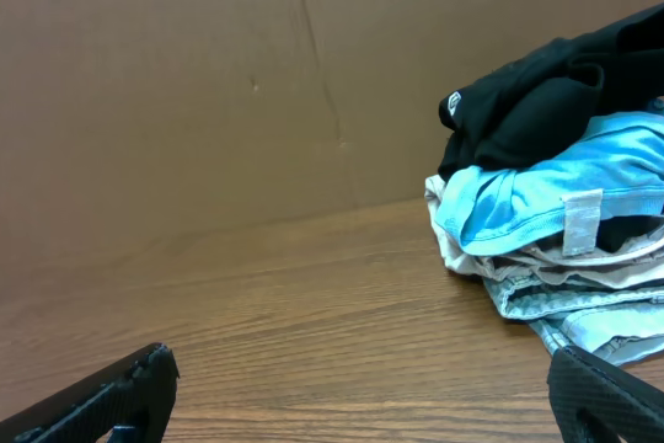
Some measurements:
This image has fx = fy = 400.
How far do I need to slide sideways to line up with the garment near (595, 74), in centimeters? right by 16.0 centimetres
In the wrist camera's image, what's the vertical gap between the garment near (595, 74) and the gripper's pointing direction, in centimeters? up by 4.9 centimetres
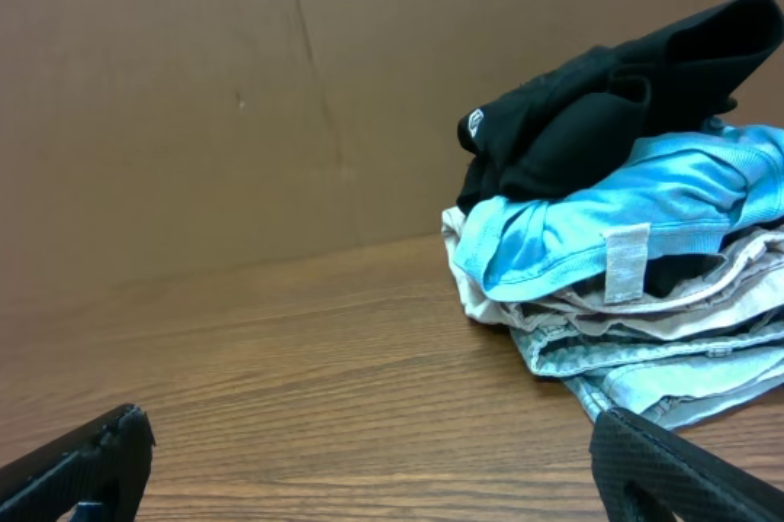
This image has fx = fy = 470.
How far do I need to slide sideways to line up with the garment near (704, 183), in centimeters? right by 20.1 centimetres
